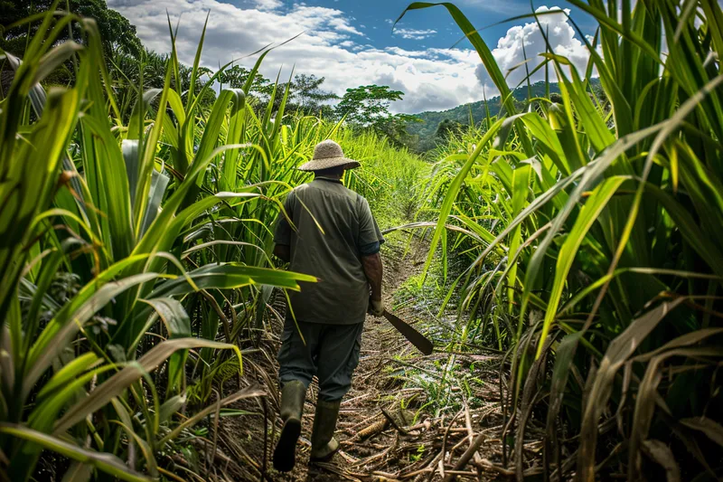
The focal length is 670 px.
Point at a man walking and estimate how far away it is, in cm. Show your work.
Position in the image: (328, 300)
Edges: (312, 460), (339, 146)
Apparent span = sqrt((339 - 312)**2 + (460 - 146)**2) = 315 px
True span ~ 166.6 cm
Depth = focal length * true span / apparent span = 670 * 166.6 / 315 = 354.4 cm
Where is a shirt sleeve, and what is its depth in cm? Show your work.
Position in the image: (284, 222)
Edges: (280, 244), (292, 191)
Apparent span = sqrt((292 - 280)**2 + (244 - 191)**2) = 54 px
True span ~ 29.1 cm
Depth = focal length * true span / apparent span = 670 * 29.1 / 54 = 361.1 cm
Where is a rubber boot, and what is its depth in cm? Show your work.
Position in the image: (289, 425)
Edges: (283, 471), (295, 380)
Apparent span = sqrt((295 - 283)**2 + (471 - 380)**2) = 92 px
True span ~ 42.0 cm
Depth = focal length * true span / apparent span = 670 * 42.0 / 92 = 305.9 cm
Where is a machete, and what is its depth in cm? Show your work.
Position in the image: (410, 334)
Edges: (384, 311), (431, 351)
Apparent span = sqrt((431 - 384)**2 + (351 - 311)**2) = 62 px
True span ~ 34.3 cm
Depth = focal length * true span / apparent span = 670 * 34.3 / 62 = 370.7 cm
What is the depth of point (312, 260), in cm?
352.1
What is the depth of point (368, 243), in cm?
359.2
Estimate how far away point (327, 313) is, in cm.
350.1
